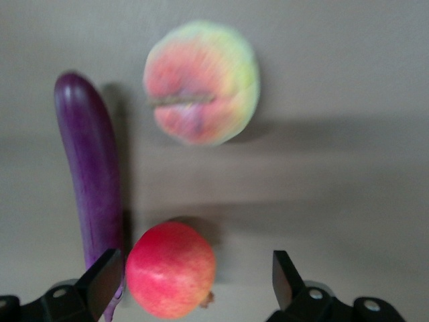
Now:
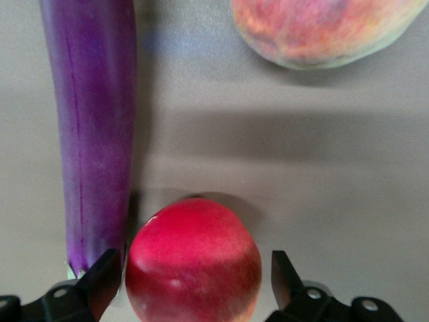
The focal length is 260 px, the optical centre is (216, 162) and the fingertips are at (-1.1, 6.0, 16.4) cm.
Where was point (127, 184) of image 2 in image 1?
[120, 218]
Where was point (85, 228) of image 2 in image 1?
[95, 249]
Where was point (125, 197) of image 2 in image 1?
[119, 226]
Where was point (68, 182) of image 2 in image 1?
[82, 221]
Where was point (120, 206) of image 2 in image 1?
[117, 232]
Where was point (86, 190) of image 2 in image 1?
[94, 226]
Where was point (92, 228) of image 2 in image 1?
[100, 249]
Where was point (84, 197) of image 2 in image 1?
[93, 230]
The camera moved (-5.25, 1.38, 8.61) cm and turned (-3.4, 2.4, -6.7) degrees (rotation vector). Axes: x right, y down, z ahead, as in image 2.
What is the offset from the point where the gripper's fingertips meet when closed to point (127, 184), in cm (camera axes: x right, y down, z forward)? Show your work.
Match in image 1: (120, 218)
Lens distortion: small
Corrected for the turn = (120, 218) rotated by (3.4, -2.4, 6.7) degrees = (103, 191)
Parallax in x = 103 - 127 = -24 px
Pixels from centre = 103 - 216 = -113 px
Depth = (focal length * move right - pixels from centre * move ahead) / parallax = (260 * (-5.25) - (-113) * 8.61) / (-24) = (-1365 - (-972.93)) / (-24) = -392.07 / (-24) = 16.3 cm
Right of the camera = (x - centre x) * depth / focal length = (127 - 216) * 16.3 / 260 = -5.6 cm
Down from the camera = (y - centre y) * depth / focal length = (184 - 162) * 16.3 / 260 = 1.4 cm
From the fingertips = (right, down, depth) - fingertips = (-5.6, 1.4, 16.3) - (-1.1, 6.0, 16.4) = (-4.5, -4.6, -0.1) cm
Would closing now pinch that exact spot? no
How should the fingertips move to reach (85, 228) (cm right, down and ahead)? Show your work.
Match in image 1: (95, 249)
Lens distortion: small
Corrected for the turn = (95, 249) rotated by (3.4, -2.4, 6.7) degrees = (75, 219)
Parallax in x = 75 - 85 = -10 px
Pixels from centre = 75 - 216 = -141 px
Depth = (focal length * move right - pixels from centre * move ahead) / parallax = (260 * (-5.25) - (-141) * 8.61) / (-10) = (-1365 - (-1214.01)) / (-10) = -150.99 / (-10) = 15.1 cm
Right of the camera = (x - centre x) * depth / focal length = (85 - 216) * 15.1 / 260 = -7.6 cm
Down from the camera = (y - centre y) * depth / focal length = (228 - 162) * 15.1 / 260 = 3.8 cm
From the fingertips = (right, down, depth) - fingertips = (-7.6, 3.8, 15.1) - (-1.1, 6.0, 16.4) = (-6.5, -2.2, -1.3) cm
Would closing now pinch that exact spot? no
